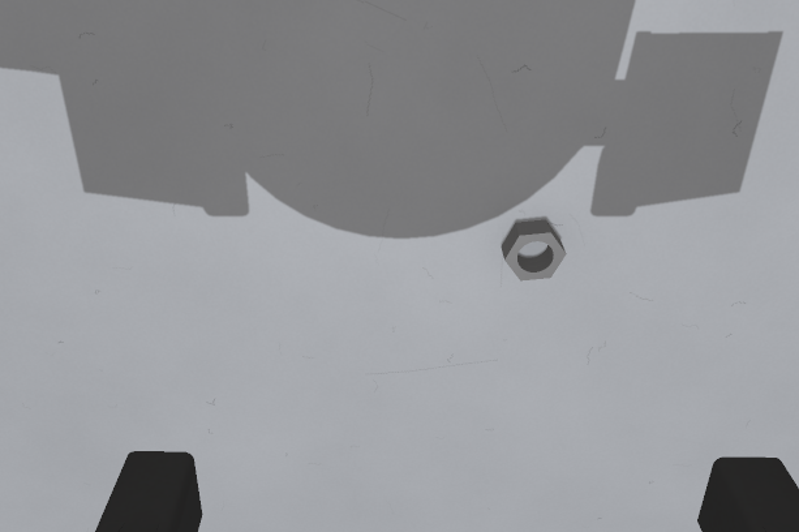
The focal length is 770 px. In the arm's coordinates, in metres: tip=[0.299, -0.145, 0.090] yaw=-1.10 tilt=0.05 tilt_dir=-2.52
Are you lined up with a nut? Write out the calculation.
Nut: pixel (540, 262)
Where the gripper would land: (423, 222)
Error right in the image ≈ 0.029 m
Error up in the image ≈ -0.010 m
Image right, in the arm's axes = (cos(yaw), sin(yaw)) = (cos(-1.10), sin(-1.10)) = (0.454, -0.891)
Image up, in the arm's axes = (-sin(yaw), cos(yaw)) = (0.891, 0.454)
Move = error right · image right + error up · image up = 0.029 · (0.454, -0.891) + (-0.010) · (0.891, 0.454) = (0.004, -0.030) m
New position = tip + move = (0.299, -0.145) + (0.004, -0.030) = (0.303, -0.175) m
Length of the move = √(0.004² + (-0.030)²) = 0.030 m
Lined up (within 0.02 m)? 0.030 ≥ 0.02, so no
